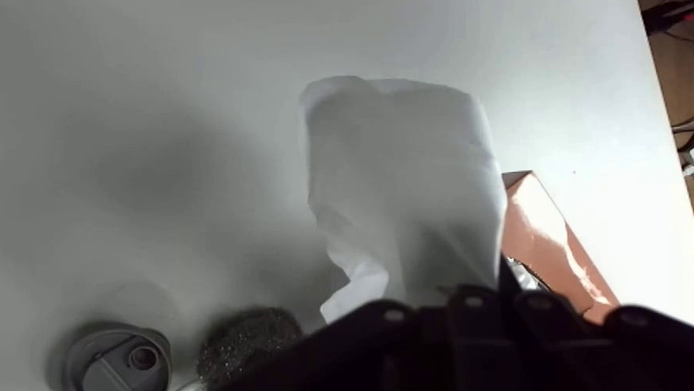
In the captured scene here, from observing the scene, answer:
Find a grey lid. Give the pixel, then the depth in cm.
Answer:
(116, 373), 48.8 cm

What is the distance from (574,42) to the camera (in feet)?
1.81

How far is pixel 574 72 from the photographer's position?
0.55m

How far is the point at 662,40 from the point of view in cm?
137.5

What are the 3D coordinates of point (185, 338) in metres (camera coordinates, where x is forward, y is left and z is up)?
(0.511, 0.142, -0.127)

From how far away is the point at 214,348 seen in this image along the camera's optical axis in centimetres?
46.9

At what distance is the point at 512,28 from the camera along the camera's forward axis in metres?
0.54

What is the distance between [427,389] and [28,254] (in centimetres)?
46.5

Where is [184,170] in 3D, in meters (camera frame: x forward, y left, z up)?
(0.508, 0.141, 0.021)

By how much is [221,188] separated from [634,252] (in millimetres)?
408

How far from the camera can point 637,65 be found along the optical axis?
561 millimetres

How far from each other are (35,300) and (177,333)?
11.8cm

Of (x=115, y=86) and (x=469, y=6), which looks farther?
(x=469, y=6)

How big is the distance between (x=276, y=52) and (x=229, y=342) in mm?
252

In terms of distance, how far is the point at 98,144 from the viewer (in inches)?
19.63

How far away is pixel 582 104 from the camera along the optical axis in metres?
0.56

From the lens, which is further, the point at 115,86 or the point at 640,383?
the point at 115,86

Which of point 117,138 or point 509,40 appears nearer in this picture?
point 117,138
